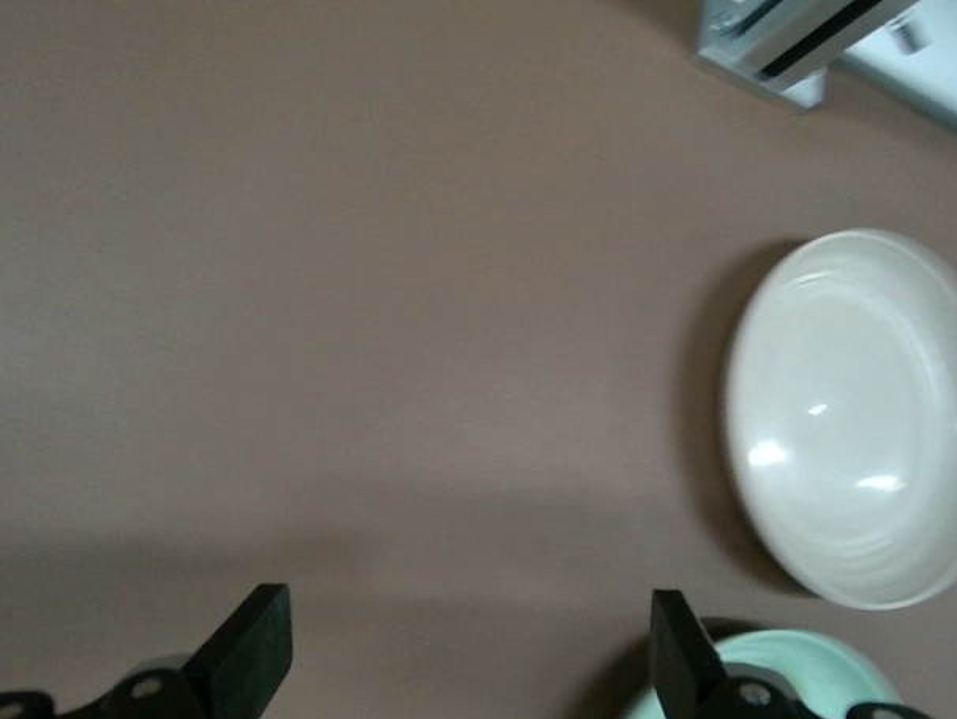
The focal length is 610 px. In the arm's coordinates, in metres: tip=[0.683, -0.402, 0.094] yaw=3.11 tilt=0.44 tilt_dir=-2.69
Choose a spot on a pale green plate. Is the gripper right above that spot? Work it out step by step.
Pale green plate: pixel (831, 672)
Spot straight below the gripper: (394, 561)
Error right in the image ~ 0.217 m
Error up in the image ~ -0.070 m
Image right, in the arm's axes = (cos(yaw), sin(yaw)) = (cos(3.11), sin(3.11)) = (-1.000, 0.032)
Image up, in the arm's axes = (-sin(yaw), cos(yaw)) = (-0.032, -1.000)
Move = error right * image right + error up * image up = 0.217 * (-1.000, 0.032) + (-0.070) * (-0.032, -1.000) = (-0.215, 0.077) m
Target = tip + move = (0.683, -0.402) + (-0.215, 0.077) = (0.468, -0.325) m
Distance to move = sqrt((-0.215)**2 + 0.077**2) = 0.228 m
Lined up (within 0.02 m)? 0.228 >= 0.02, so no
